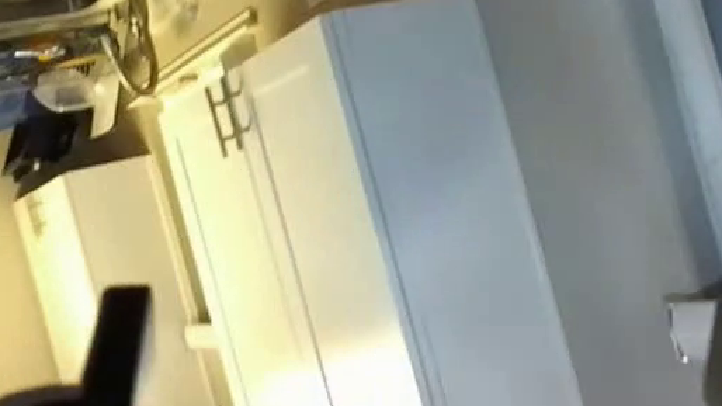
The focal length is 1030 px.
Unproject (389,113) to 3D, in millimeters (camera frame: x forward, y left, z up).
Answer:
(1995, -51, 172)

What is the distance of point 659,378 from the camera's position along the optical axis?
1.943 metres

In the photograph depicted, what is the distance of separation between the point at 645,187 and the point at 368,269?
1.721 feet

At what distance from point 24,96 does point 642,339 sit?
242.1cm

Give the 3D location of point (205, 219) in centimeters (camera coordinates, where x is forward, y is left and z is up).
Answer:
(269.7, 41.3, -4.5)

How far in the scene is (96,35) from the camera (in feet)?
11.958

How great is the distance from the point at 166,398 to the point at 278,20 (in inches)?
65.92

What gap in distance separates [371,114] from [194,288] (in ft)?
6.482

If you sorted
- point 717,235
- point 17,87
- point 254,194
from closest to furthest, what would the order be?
point 717,235, point 254,194, point 17,87

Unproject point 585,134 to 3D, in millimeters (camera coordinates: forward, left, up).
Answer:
(1942, -403, 125)

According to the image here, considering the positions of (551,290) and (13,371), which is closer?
(551,290)

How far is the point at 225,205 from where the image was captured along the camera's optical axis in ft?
8.416

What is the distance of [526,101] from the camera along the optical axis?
6.717 ft

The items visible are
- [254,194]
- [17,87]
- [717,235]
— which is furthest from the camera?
[17,87]

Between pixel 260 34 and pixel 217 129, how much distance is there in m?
0.533

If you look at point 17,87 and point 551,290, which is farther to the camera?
point 17,87

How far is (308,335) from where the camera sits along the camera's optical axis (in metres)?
2.321

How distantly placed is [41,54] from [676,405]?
8.158 feet

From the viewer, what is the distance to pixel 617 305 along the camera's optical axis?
198.1 cm

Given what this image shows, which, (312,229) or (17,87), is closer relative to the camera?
(312,229)

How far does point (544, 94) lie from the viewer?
2006 mm

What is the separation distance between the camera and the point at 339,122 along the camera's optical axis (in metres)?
1.976

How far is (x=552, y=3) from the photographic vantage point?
6.335 feet
